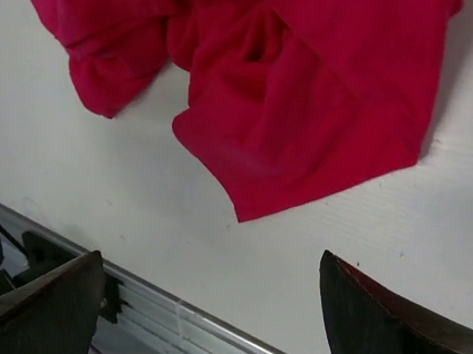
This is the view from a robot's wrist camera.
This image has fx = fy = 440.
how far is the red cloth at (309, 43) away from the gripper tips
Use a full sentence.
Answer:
Measured from the fingertips, the red cloth is 14.4 cm away.
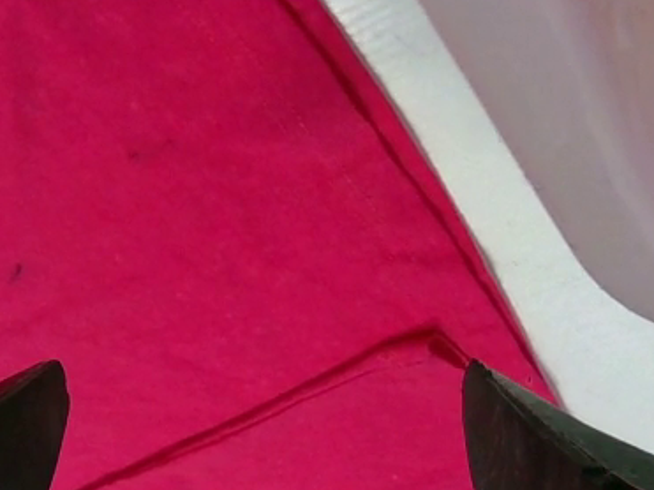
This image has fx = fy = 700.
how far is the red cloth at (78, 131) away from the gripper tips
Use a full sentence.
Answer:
Measured from the fingertips, the red cloth is 11.1 cm away.
